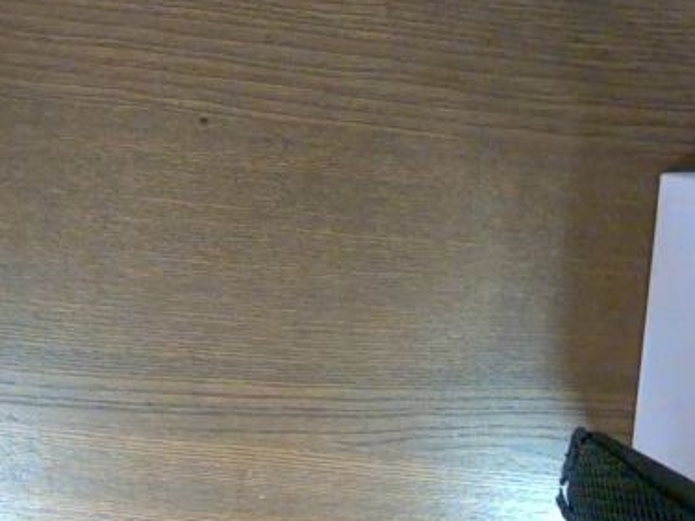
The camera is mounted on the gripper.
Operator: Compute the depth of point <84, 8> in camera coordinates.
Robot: Close to 273 mm.
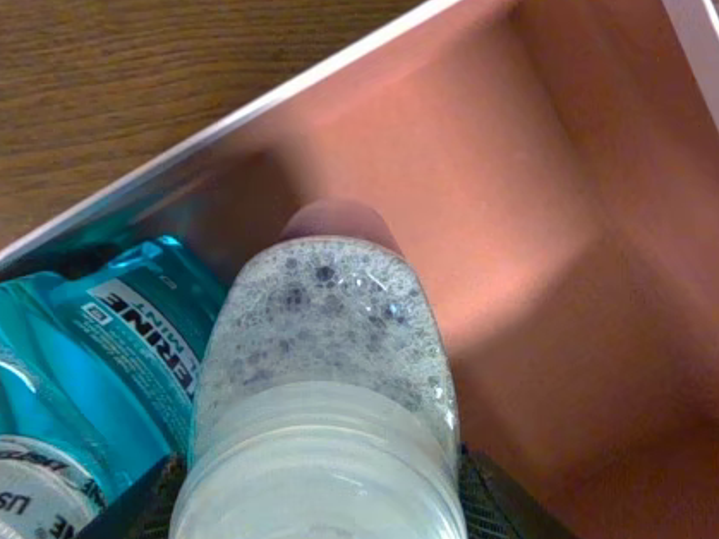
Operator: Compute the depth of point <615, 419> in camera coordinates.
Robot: Close to 244 mm.
